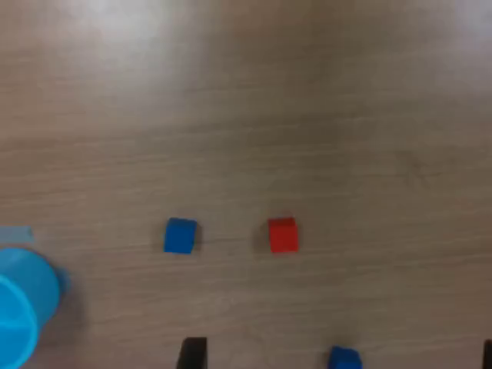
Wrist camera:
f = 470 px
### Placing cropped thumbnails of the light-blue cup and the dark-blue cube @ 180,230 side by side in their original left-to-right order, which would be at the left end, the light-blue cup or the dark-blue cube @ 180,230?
the light-blue cup

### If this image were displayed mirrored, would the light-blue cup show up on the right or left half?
right

